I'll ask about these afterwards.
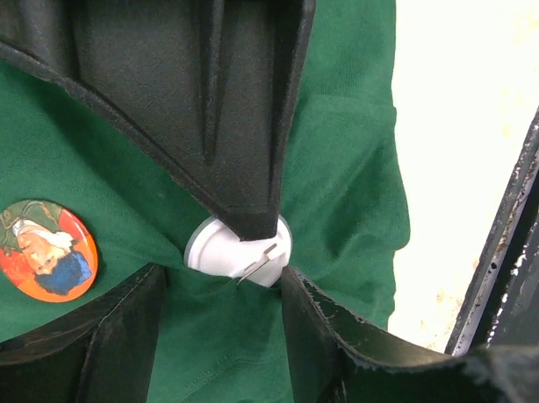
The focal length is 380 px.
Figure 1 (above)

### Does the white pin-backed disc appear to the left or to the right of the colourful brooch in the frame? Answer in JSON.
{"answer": "right"}

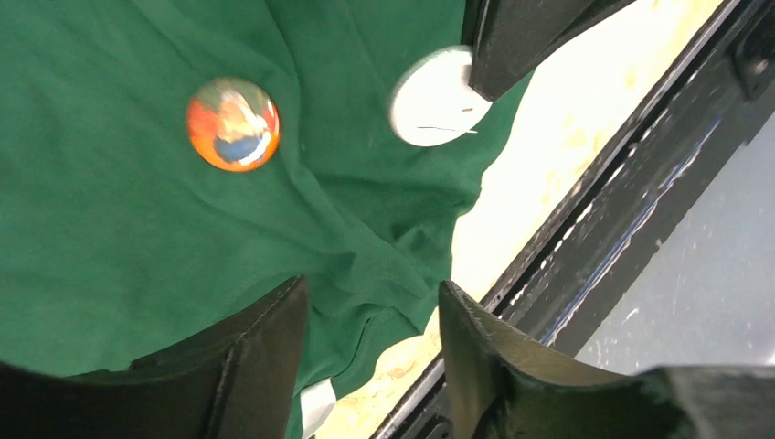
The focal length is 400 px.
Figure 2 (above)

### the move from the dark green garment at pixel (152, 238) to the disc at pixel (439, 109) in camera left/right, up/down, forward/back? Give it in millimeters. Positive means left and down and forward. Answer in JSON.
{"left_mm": -137, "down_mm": -48, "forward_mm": -56}

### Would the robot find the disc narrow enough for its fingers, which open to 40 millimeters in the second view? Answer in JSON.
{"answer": true}

